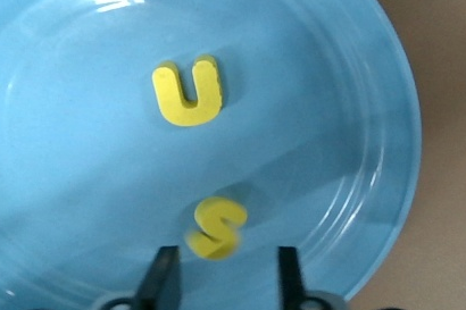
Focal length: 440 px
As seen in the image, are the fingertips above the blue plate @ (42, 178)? No.
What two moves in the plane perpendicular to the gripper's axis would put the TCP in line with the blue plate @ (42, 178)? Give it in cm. Left 7.4 centimetres, up 3.2 centimetres.
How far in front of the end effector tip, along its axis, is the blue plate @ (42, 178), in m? 0.013 metres.
